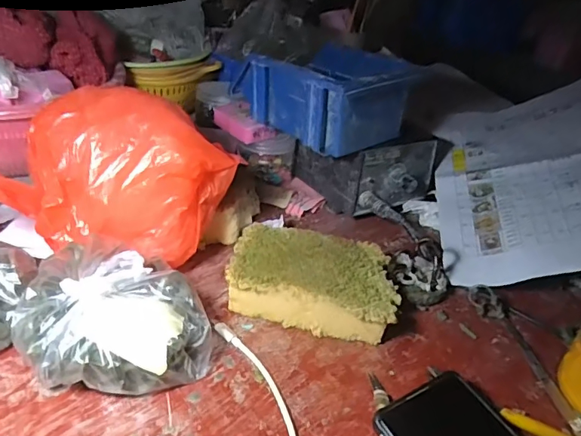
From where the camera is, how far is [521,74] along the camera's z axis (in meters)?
0.740

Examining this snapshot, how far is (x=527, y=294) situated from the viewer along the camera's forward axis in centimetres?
47.2

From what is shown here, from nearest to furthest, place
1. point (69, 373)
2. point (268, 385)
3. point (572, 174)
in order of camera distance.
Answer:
point (69, 373), point (268, 385), point (572, 174)

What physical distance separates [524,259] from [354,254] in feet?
0.551

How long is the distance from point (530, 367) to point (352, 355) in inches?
5.79

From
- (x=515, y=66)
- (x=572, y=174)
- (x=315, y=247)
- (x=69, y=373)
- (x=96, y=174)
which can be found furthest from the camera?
(x=515, y=66)

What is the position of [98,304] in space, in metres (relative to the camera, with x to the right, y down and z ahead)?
(-0.129, 0.058, 0.323)

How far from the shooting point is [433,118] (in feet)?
2.189

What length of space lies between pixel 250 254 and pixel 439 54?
0.594 metres

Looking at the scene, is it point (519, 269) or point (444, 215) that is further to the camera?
point (444, 215)

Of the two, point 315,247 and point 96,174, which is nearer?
point 96,174

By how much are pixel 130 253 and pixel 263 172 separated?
0.267m

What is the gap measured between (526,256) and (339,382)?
0.752 feet

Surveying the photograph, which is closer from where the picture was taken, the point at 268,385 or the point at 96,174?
the point at 268,385

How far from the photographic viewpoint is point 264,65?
49.4 centimetres

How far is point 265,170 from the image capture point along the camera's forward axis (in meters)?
0.597

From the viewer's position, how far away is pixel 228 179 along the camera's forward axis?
41.0 cm

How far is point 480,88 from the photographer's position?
2.461ft

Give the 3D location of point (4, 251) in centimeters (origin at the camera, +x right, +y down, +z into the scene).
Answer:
(-21.6, 2.5, 36.2)

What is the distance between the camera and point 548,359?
397 mm

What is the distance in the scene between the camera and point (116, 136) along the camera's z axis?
1.259ft

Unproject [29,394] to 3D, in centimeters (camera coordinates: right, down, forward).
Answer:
(-17.4, 11.8, 32.0)

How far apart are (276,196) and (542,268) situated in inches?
11.17
